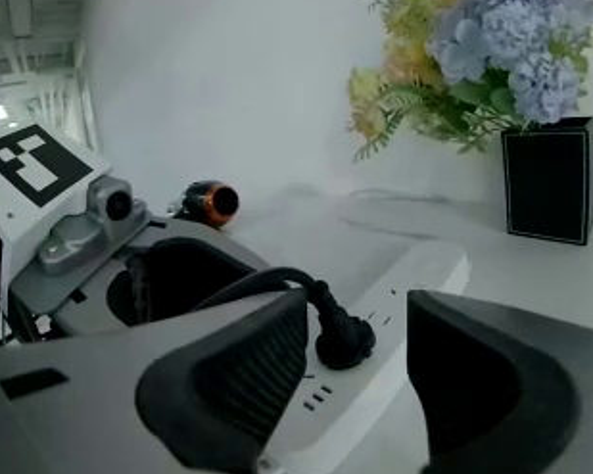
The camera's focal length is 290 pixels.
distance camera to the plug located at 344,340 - 16 cm
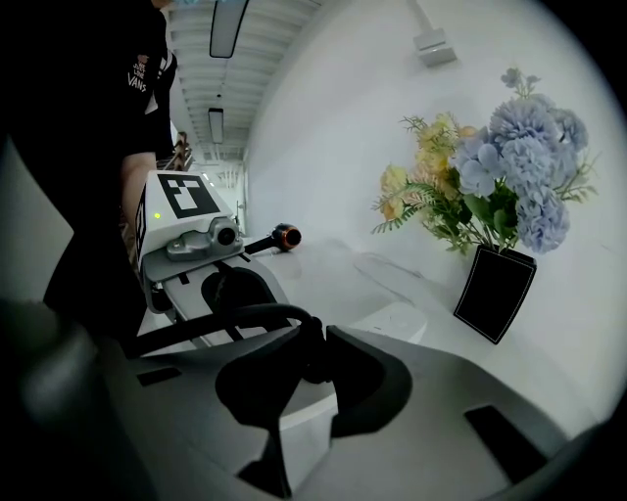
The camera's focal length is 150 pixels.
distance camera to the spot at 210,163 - 267 cm
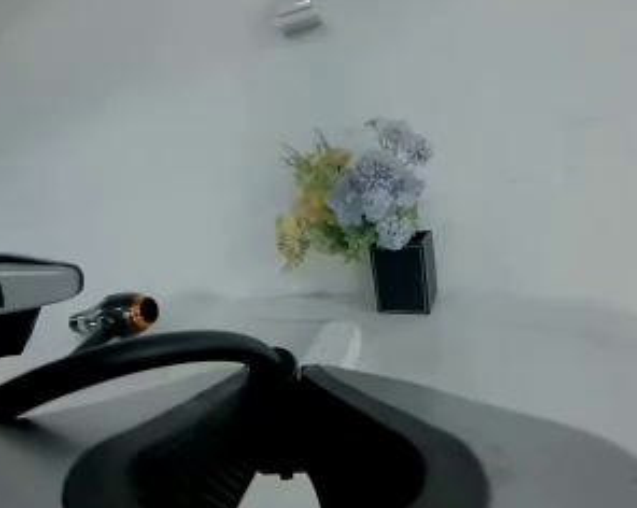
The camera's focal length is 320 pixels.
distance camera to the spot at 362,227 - 43 cm
